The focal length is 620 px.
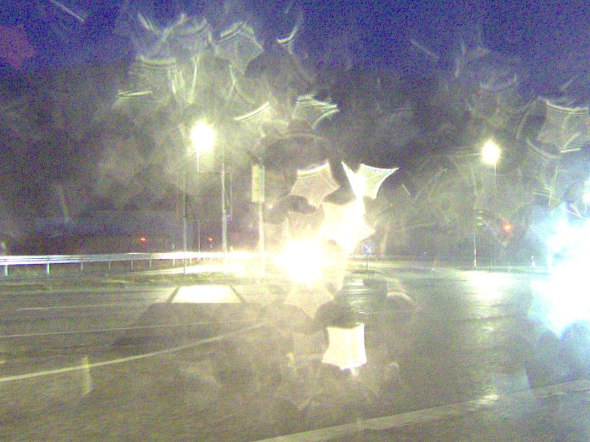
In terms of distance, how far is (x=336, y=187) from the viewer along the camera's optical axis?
25861mm

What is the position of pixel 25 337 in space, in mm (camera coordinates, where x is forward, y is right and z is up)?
(7782, -3487, -1454)

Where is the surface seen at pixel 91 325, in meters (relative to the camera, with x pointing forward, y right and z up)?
(8.91, -3.00, -1.48)

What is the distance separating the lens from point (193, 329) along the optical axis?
8.77 m

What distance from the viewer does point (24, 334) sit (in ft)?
26.3

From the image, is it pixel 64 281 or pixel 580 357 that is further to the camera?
pixel 64 281

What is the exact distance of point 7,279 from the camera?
1510 centimetres

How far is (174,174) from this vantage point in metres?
19.6

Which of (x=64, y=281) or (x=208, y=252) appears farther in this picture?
(x=208, y=252)

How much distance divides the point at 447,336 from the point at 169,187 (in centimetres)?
1282

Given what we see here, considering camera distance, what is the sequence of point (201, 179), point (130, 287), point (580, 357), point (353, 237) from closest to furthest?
point (580, 357)
point (130, 287)
point (201, 179)
point (353, 237)

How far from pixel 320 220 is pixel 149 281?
1083cm

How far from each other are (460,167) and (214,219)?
19915 millimetres

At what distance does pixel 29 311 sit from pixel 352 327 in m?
5.52

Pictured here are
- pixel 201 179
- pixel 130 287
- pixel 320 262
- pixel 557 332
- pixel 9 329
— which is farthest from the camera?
pixel 320 262

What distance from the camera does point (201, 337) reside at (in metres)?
8.21

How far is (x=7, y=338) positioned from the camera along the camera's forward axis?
25.3 ft

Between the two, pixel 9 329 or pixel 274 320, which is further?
pixel 274 320

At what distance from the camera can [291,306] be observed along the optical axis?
1163 centimetres

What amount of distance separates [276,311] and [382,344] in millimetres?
3339

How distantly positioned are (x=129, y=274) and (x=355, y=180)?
11803 mm

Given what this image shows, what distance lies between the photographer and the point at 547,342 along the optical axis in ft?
27.5

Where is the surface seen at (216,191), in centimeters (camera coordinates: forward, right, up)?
(2009, -258, 92)
